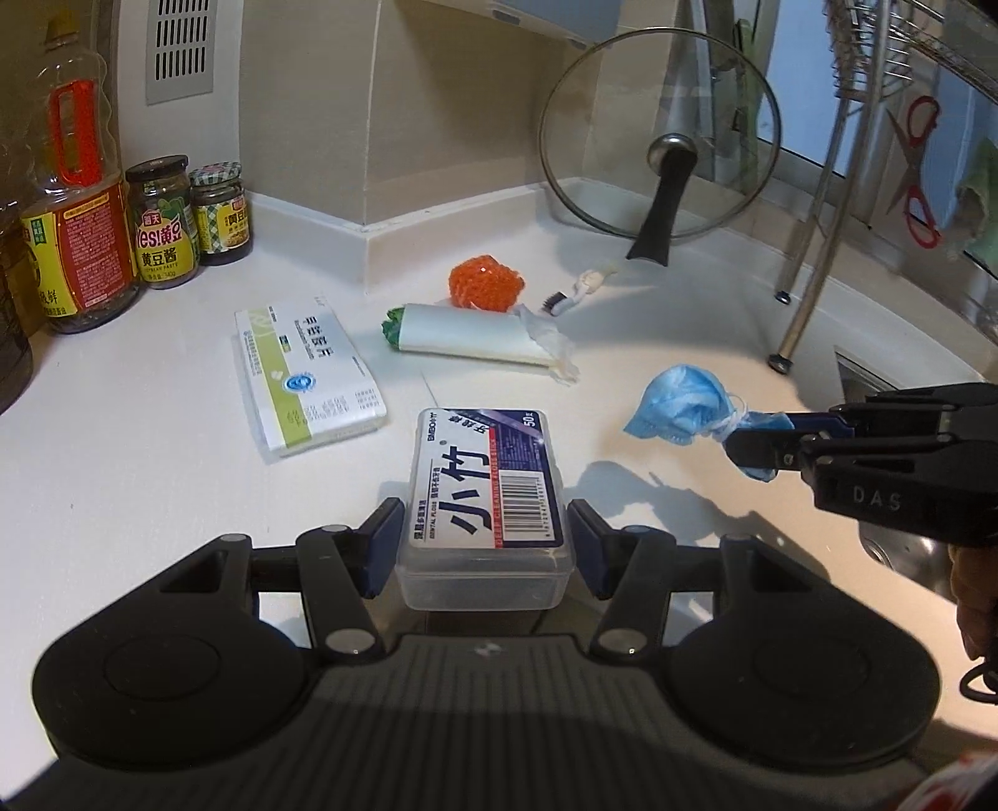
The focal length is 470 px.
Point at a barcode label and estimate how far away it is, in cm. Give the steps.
Pixel: (524, 505)
Endpoints: (501, 507), (549, 503)
Apparent span = √((549 - 501)² + (507 - 503)²) = 48 px
Actual span ≈ 1.6 cm
Distance from the camera = focal length · actual span / apparent span = 470 · 1.6 / 48 = 15.7 cm
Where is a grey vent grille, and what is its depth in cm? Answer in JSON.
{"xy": [174, 77], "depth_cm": 30.6}
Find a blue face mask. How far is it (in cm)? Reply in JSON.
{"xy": [684, 403], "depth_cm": 18.8}
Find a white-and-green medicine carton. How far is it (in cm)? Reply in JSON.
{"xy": [313, 390], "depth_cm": 25.0}
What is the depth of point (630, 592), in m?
0.074
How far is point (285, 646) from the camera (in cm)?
5.6
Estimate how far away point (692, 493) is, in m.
0.259
